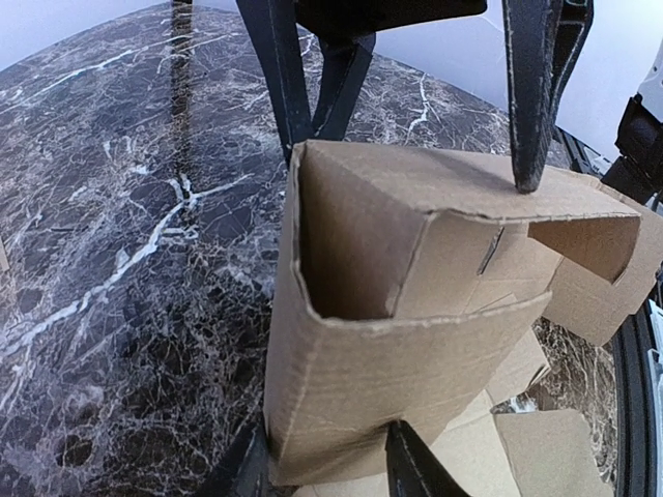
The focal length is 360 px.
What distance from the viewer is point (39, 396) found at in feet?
0.386

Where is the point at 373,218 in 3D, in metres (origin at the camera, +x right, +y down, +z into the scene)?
(0.009, -0.005, 0.060)

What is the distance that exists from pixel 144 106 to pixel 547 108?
301 millimetres

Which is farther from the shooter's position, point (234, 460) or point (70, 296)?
point (70, 296)

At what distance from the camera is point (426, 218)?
49 millimetres

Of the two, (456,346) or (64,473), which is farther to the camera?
(64,473)

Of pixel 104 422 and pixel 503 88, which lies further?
pixel 503 88

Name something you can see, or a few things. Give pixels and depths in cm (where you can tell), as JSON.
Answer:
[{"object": "paper box", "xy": [414, 311]}, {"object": "dark marbled table", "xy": [124, 259], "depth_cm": 17.4}]

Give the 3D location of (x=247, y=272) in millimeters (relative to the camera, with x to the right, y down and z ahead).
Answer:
(-41, 12, 187)

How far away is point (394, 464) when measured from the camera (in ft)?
0.257

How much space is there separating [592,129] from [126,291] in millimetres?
672

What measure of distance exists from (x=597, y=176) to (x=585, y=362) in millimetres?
349

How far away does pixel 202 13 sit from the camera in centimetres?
45.2

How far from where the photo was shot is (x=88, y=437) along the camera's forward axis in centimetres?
11.5

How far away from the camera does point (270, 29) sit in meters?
0.093

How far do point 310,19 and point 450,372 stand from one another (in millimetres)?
122

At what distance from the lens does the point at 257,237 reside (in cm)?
20.4

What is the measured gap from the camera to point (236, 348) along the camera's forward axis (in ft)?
0.524
